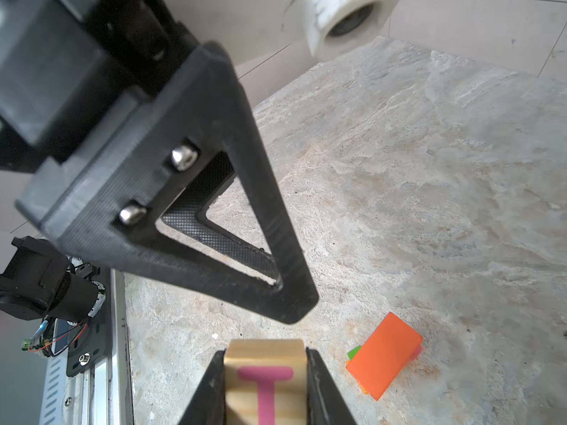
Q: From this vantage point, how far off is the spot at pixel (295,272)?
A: 8.0 centimeters
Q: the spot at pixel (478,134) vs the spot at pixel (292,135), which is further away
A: the spot at pixel (292,135)
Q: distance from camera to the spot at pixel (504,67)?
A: 42.0 centimeters
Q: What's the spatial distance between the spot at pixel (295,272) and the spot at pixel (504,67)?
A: 53.5 centimeters
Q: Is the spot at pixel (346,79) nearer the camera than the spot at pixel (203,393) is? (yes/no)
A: no
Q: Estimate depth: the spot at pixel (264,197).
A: 7.2 centimeters
